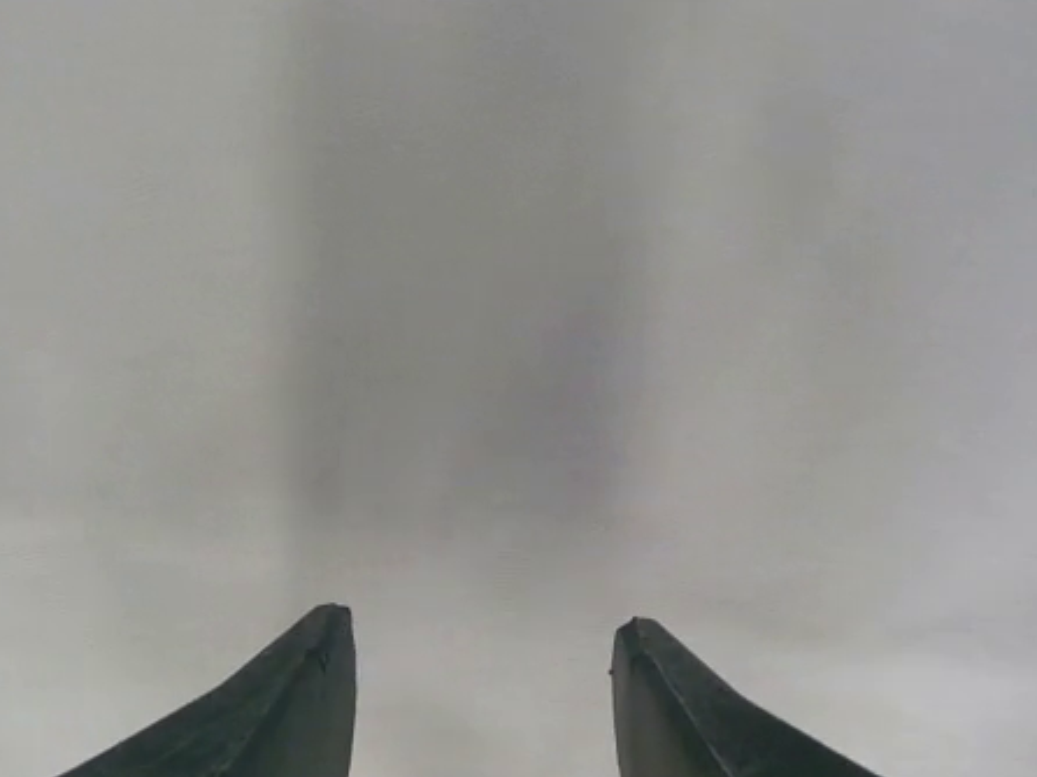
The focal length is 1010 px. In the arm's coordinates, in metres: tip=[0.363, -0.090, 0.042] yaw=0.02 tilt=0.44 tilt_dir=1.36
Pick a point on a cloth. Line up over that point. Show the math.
Cloth: at (856, 305)
Where the gripper would land: (463, 546)
Gap right in the picture ≈ 0.064 m
Gap up in the picture ≈ 0.041 m
Picture right, in the arm's axes = (cos(yaw), sin(yaw)) = (cos(0.02), sin(0.02)) = (1.000, 0.020)
Picture up, in the arm's axes = (-sin(yaw), cos(yaw)) = (-0.020, 1.000)
Move = gap right * picture right + gap up * picture up = 0.064 * (1.000, 0.020) + 0.041 * (-0.020, 1.000) = (0.063, 0.042) m
Goal = tip + move = (0.363, -0.090) + (0.063, 0.042) = (0.426, -0.048) m
Distance to move = sqrt(0.063^2 + 0.042^2) = 0.076 m
Lined up before moving (within 0.02 m)? 0.076 >= 0.02, so no
